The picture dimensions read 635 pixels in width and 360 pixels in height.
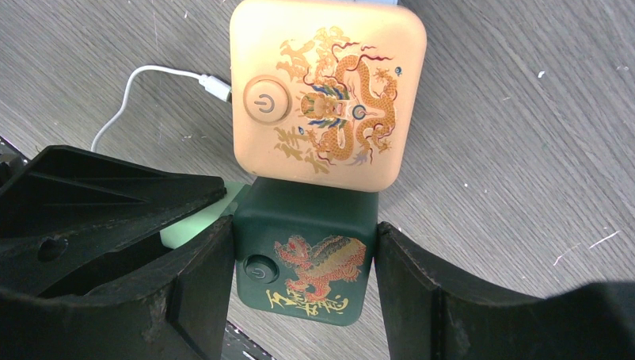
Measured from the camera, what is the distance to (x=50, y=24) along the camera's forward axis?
20.0cm

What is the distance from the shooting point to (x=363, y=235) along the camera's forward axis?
12.5 centimetres

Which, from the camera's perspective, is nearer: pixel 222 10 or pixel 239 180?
pixel 222 10

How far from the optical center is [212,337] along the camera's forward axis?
0.112 m

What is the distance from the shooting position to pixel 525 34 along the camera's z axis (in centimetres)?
15.8

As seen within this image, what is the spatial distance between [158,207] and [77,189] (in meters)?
0.034

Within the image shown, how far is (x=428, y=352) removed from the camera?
0.248 ft

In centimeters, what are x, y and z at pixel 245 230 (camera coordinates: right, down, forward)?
(-2.8, 1.9, 13.2)

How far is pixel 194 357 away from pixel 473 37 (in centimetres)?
17.4

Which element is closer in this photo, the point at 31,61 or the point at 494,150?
the point at 494,150

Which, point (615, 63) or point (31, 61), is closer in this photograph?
point (615, 63)

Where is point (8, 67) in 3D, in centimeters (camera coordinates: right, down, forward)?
(-20.0, -7.3, 21.8)

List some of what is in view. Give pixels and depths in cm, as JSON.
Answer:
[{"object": "socket", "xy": [314, 221], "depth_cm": 12.6}]

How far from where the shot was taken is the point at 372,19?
0.092 m

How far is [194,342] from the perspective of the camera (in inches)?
3.74

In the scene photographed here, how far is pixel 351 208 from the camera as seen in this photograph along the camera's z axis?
0.132 m

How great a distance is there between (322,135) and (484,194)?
13.3cm

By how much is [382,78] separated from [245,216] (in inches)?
2.75
